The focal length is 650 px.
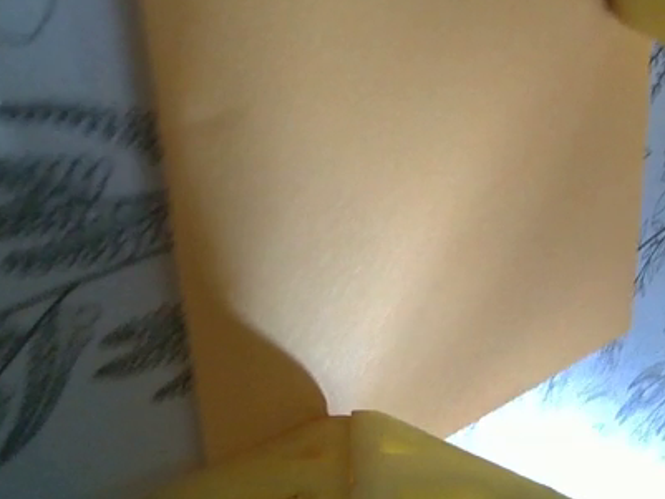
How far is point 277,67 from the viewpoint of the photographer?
0.071 metres

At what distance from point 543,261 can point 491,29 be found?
4.5 centimetres

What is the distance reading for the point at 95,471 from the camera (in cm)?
7.2

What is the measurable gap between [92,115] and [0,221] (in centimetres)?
1.3

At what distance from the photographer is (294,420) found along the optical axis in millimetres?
89

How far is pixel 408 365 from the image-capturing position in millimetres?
101

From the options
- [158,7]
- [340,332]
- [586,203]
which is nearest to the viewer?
[158,7]

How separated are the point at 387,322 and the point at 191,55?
48 mm

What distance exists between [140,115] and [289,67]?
0.059ft

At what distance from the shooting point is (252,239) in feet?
0.248

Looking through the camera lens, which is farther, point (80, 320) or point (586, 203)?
point (586, 203)

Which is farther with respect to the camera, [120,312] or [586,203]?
[586,203]

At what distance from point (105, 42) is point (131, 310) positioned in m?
0.028

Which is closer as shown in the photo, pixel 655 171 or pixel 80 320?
pixel 80 320

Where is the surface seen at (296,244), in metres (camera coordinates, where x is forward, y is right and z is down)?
(0.079, -0.004, -0.001)

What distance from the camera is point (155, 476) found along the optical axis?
0.255 ft

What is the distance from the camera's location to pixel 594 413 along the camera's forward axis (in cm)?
15.0

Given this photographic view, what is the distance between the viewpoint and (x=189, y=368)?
76 mm

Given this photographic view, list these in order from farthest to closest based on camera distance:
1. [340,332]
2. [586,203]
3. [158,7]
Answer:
[586,203], [340,332], [158,7]

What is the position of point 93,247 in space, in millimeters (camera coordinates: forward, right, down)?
(64, -24, 0)

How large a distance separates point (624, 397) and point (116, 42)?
0.145 metres

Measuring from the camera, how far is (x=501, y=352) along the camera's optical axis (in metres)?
0.116

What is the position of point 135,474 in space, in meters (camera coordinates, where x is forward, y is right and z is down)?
(0.076, -0.023, 0.026)
